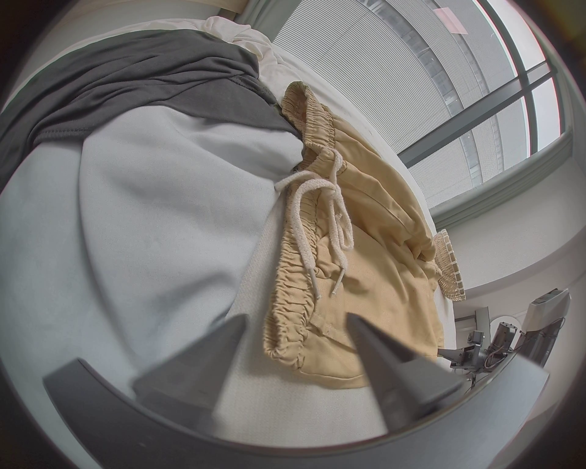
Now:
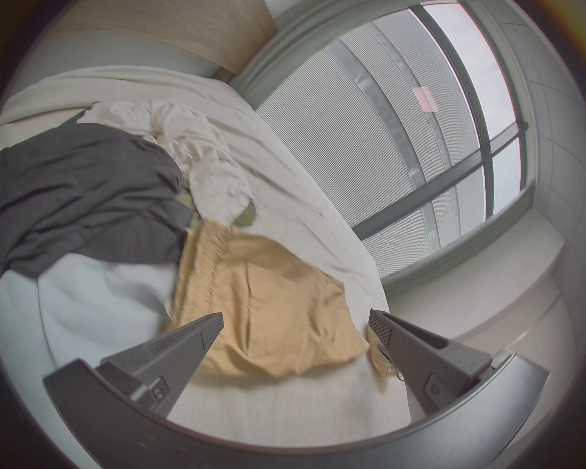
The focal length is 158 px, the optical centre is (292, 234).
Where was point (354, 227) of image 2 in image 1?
[394, 158]
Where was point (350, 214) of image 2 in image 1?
[388, 144]
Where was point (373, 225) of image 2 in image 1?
[414, 154]
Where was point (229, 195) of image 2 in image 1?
hidden
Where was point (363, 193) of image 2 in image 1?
[401, 120]
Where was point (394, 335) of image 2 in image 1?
on the gripper
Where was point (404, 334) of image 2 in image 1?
on the gripper
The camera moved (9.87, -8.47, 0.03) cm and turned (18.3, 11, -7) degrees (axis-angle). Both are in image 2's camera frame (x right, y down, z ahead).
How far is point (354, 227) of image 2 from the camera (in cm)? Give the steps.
In image 1: (394, 158)
Lens distortion: too large to triangulate
Estimated depth ≈ 147.4 cm
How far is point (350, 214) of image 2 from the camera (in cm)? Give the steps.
In image 1: (388, 144)
Lens distortion: too large to triangulate
Estimated depth ≈ 138.5 cm
